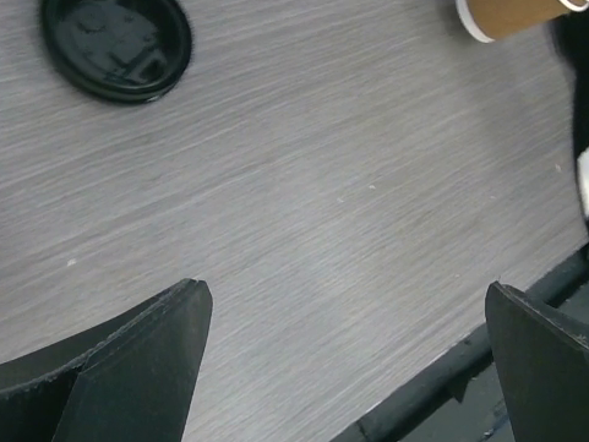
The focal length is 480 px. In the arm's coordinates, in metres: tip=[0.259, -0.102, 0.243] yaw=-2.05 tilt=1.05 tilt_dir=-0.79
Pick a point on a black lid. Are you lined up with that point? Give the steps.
Black lid: pixel (118, 38)
Spot straight below the gripper: (202, 283)
Offset right in the picture ≈ -0.063 m
Offset up in the picture ≈ 0.163 m
Picture right, in the arm's axes = (cos(yaw), sin(yaw)) = (cos(-2.05), sin(-2.05)) = (-0.461, -0.887)
Picture up, in the arm's axes = (-sin(yaw), cos(yaw)) = (0.887, -0.461)
Move = offset right × picture right + offset up × picture up = -0.063 × (-0.461, -0.887) + 0.163 × (0.887, -0.461) = (0.174, -0.019) m
Target = tip + move = (0.259, -0.102) + (0.174, -0.019) = (0.433, -0.121) m
Distance to move = √(0.174² + (-0.019)²) = 0.175 m
Lined up (within 0.02 m)? 0.175 ≥ 0.02, so no
